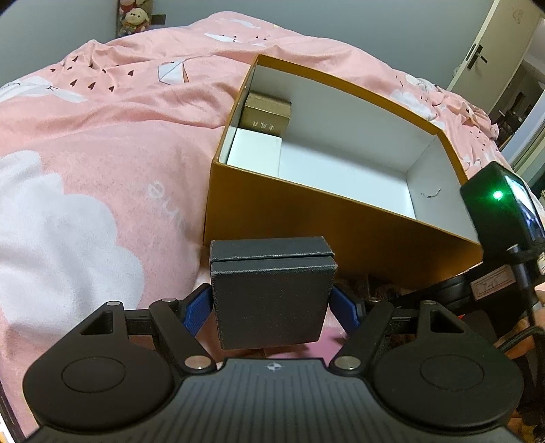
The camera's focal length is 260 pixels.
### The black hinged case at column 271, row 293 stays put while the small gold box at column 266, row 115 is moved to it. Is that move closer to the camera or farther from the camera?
Closer.

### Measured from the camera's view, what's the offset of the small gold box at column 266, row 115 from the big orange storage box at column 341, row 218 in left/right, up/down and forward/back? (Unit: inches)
Left 2.3 in, up 5.2 in, forward 4.4 in.

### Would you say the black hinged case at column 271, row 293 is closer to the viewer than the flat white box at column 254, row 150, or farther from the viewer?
Closer.

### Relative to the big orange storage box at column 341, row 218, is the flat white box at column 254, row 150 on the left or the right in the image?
Left.

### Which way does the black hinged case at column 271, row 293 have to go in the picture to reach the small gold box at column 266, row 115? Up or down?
Up.

